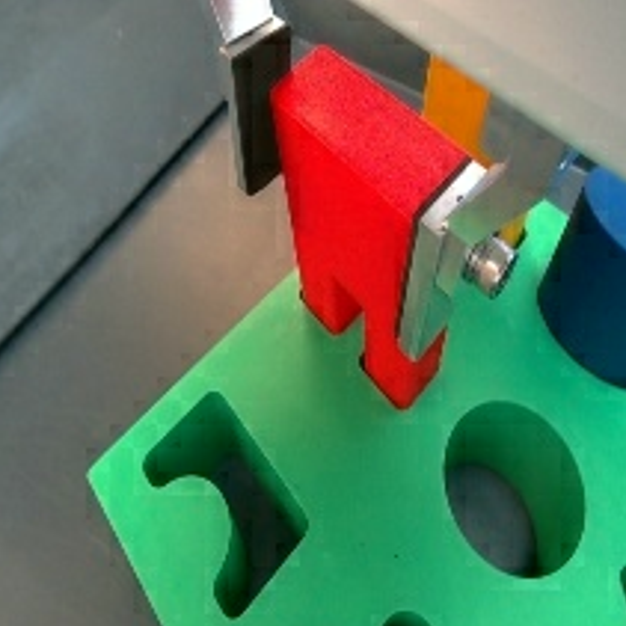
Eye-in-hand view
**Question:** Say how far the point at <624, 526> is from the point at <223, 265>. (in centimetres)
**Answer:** 22.4 cm

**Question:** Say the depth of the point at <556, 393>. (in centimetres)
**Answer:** 19.0 cm

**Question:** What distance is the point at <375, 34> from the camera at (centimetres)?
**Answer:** 36.5 cm

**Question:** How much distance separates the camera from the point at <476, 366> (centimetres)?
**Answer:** 19.6 cm

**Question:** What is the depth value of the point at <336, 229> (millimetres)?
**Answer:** 153 mm

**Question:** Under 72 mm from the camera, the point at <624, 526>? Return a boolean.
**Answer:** false

